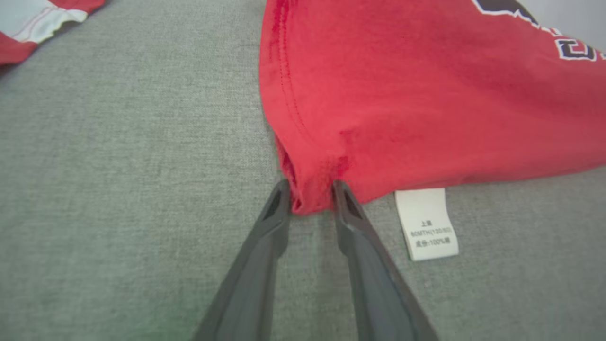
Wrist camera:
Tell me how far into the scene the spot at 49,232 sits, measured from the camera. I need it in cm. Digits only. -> 8.1
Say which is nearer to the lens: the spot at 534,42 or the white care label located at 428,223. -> white care label located at 428,223
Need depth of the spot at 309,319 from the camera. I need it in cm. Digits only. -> 8.5
